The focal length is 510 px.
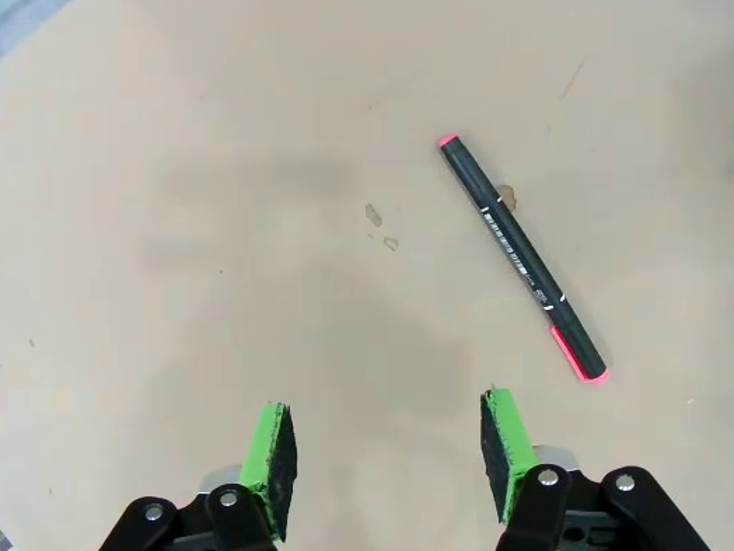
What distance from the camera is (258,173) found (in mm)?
211

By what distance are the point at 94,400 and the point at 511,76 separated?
25.4 cm

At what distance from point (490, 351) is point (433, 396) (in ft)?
0.11

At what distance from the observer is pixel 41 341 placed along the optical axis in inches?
8.83

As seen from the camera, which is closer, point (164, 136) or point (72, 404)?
point (164, 136)

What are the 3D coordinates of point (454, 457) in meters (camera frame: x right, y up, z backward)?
(0.042, -0.088, -0.233)

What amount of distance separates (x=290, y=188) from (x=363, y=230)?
1.41 inches

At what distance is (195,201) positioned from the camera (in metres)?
0.21

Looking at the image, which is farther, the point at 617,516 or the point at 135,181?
the point at 135,181

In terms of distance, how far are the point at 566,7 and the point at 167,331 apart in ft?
0.78

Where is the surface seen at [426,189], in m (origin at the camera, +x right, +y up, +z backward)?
(0.025, 0.036, -0.212)

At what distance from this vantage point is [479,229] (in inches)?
8.46

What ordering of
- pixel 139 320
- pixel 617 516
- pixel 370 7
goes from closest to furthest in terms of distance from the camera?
1. pixel 617 516
2. pixel 370 7
3. pixel 139 320

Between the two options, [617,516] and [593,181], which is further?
[593,181]

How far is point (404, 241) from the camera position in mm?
216

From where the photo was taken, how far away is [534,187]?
0.694 feet

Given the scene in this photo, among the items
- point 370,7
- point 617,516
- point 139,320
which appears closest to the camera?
point 617,516

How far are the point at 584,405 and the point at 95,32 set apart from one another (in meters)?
0.30

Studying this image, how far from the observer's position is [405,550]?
0.24 meters

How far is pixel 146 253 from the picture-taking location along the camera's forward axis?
217 mm

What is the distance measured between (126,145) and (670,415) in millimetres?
303

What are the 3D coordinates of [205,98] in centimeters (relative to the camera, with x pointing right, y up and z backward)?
(-7.1, 7.7, -20.6)

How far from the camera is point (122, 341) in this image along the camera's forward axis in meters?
0.22
